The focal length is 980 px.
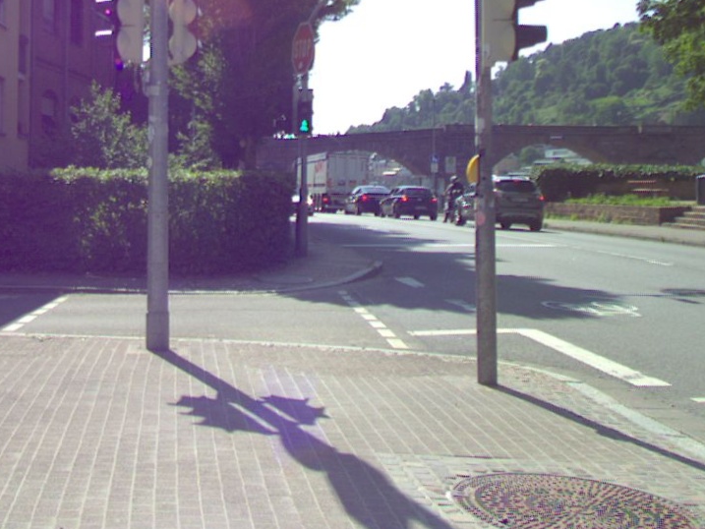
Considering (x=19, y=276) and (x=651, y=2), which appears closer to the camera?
(x=19, y=276)

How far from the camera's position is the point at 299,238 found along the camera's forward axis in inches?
700

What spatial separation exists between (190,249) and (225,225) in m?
0.65

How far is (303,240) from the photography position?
17.2 meters

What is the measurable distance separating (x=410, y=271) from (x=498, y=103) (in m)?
10.0

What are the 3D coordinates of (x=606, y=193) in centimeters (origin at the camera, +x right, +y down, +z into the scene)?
(1022, -306, 4433)

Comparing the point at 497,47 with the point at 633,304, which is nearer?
the point at 497,47

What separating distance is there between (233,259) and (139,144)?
7.18 meters

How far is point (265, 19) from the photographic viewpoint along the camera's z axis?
19042 mm

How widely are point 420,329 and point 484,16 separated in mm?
4060

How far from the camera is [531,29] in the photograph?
6.87m

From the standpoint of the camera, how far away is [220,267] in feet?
50.3

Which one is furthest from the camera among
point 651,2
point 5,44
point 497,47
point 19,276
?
point 651,2

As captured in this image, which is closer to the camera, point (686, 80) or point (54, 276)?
point (54, 276)

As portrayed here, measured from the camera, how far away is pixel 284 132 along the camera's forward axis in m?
19.9

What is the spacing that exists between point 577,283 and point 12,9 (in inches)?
664

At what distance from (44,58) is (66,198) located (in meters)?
15.8

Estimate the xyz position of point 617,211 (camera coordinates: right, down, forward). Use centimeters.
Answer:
(898, -191, 3734)

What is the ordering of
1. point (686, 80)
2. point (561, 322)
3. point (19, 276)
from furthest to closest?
point (686, 80) → point (19, 276) → point (561, 322)

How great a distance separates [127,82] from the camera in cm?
3898

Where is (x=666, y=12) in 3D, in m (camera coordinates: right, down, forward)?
(8.97, -7.31, 31.00)

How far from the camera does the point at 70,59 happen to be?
1222 inches

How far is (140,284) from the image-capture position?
1428cm
